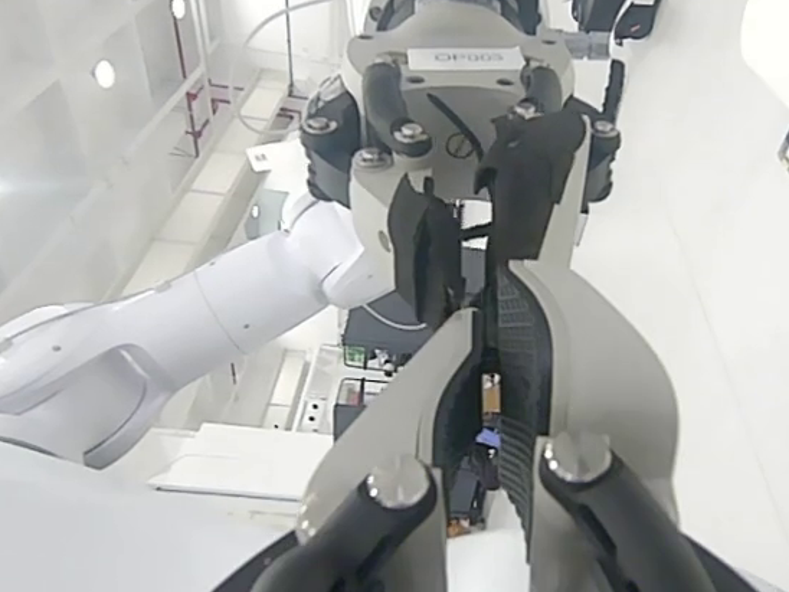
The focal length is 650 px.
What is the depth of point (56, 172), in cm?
586.2
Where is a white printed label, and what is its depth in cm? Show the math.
Pixel: (418, 56)
Edge pixels: (408, 59), (523, 59)
Apparent size = 523 − 408 = 115 px
Physical size ≈ 3.6 cm
Distance from the camera = focal length × physical size / apparent size = 650 × 3.6 / 115 = 20.3 cm
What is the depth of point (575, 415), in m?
0.099
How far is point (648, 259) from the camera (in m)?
2.680
